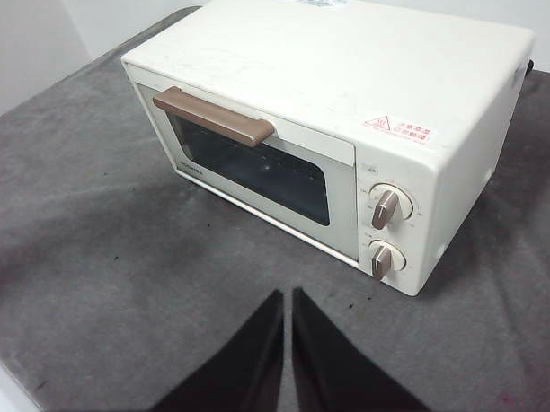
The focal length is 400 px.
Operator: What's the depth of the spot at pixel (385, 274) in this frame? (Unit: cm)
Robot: 37.1 centimetres
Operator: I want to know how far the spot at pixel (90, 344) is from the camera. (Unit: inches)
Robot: 17.9 inches
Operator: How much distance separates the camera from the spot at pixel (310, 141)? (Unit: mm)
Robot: 332 millimetres
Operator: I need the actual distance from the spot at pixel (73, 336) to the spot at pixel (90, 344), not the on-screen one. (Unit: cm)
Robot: 2.7 centimetres
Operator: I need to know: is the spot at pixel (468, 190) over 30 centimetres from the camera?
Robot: yes
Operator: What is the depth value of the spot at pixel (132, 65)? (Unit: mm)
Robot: 446 millimetres
